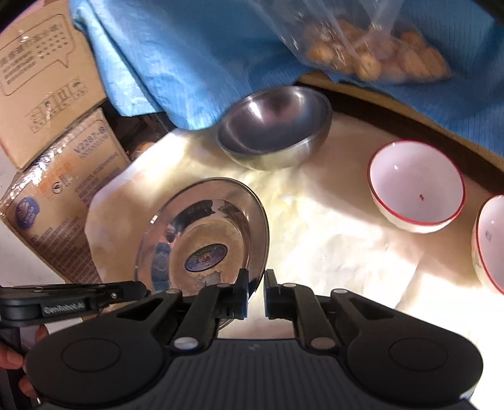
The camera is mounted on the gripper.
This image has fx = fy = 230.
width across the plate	2.0 cm
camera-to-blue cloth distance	22.8 cm
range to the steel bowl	25.3 cm
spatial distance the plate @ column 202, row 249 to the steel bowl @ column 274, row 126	15.8 cm
